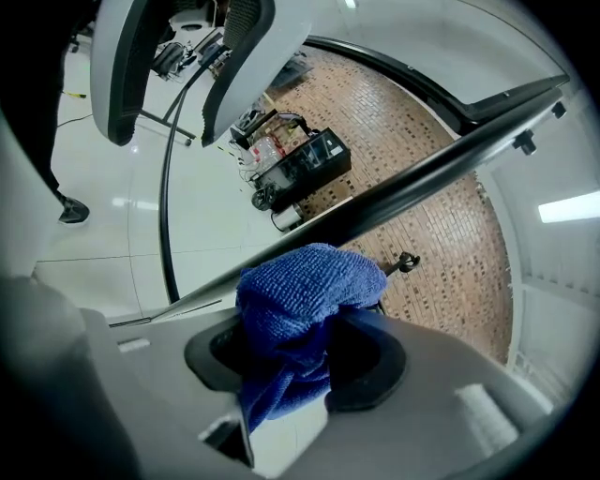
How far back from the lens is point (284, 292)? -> The depth is 69 mm.
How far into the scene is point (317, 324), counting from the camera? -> I'd estimate 72 mm.
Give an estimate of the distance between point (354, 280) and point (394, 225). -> I'd say 1453 mm.
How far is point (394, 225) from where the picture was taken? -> 1207 mm from the camera.
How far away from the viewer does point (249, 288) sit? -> Approximately 72 mm.
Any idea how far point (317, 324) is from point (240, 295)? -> ~48 mm
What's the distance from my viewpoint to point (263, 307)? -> The depth is 70 mm.
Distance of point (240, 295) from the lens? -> Around 77 mm.
